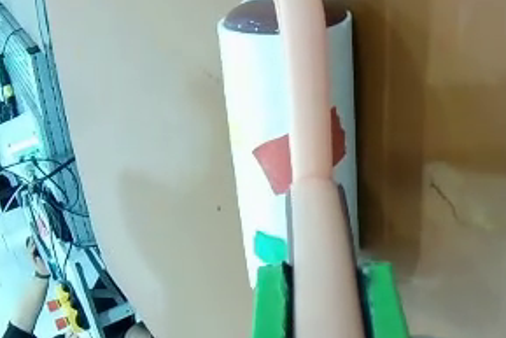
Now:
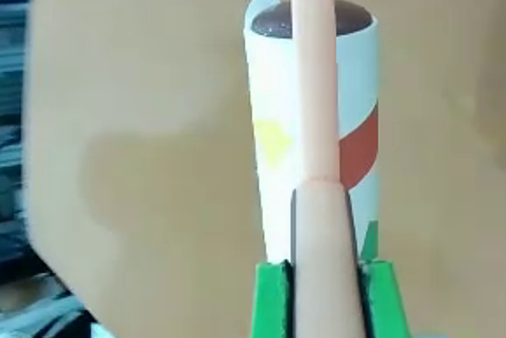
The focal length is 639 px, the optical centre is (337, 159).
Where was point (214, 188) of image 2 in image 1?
[218, 248]
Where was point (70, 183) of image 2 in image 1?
[115, 211]
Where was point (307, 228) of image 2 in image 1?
moved
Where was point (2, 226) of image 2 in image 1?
hidden
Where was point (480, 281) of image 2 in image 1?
out of view
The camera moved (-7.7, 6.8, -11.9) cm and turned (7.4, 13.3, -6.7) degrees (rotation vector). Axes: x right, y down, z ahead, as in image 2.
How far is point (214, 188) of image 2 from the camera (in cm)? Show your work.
Same point in image 1: (218, 248)
Lens distortion: small
Without the rotation = (218, 248) rotated by (-7.4, -13.3, 6.7) degrees = (33, 319)
Shift in x = 33 - 214 = -181 px
Pixels from centre = 33 - 337 = -304 px
Depth = (focal length × move right - pixels from centre × move ahead) / shift = (639 × (-7.7) - (-304) × (-11.9)) / (-181) = (-4920.3 - 3617.6) / (-181) = -8537.9 / (-181) = 47.2 cm
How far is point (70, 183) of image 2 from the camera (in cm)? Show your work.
Same point in image 1: (115, 211)
Lens distortion: too large to triangulate
Estimated depth ≈ 66.1 cm
